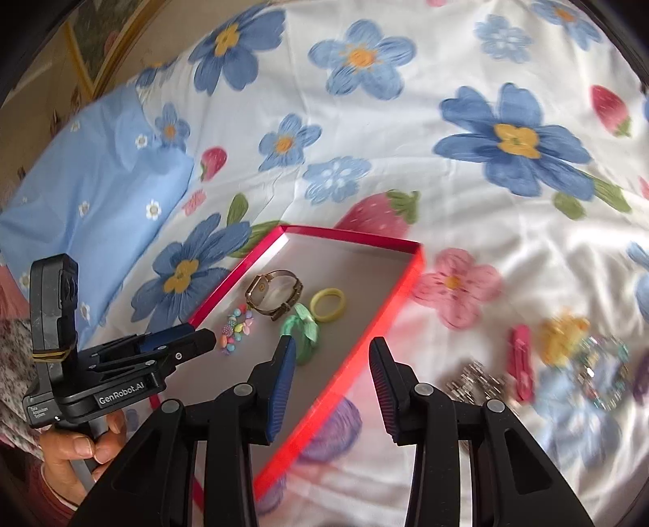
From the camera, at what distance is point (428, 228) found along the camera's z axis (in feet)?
0.808

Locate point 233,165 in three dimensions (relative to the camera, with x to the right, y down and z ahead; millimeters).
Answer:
(-224, -264, 515)

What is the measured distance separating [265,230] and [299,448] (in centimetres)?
31.2

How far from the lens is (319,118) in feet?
1.347

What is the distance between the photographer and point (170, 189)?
1.786ft

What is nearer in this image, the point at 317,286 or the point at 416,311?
the point at 416,311

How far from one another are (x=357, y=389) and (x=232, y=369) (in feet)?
0.445

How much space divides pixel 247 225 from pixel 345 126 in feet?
0.827

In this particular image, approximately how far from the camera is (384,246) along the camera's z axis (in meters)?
0.244

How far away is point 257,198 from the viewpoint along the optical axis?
0.428m

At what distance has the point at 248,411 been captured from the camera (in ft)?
0.232

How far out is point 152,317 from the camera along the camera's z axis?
1.139 feet

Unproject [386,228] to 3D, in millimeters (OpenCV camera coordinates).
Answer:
(65, -57, 275)

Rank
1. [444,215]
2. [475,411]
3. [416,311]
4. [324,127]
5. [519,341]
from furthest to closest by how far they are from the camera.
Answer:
[324,127] > [444,215] > [416,311] > [519,341] > [475,411]

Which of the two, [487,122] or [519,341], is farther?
[487,122]

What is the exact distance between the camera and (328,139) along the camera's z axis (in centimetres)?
41.0

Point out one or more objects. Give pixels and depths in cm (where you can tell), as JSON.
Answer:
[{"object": "silver chain", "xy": [475, 381]}, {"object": "sparkly bracelet", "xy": [604, 369]}, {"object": "blue pillow", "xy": [93, 195]}, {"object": "green hair tie", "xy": [302, 330]}, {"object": "pink clip", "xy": [521, 361], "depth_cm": 13.2}]

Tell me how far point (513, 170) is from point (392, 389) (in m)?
0.346
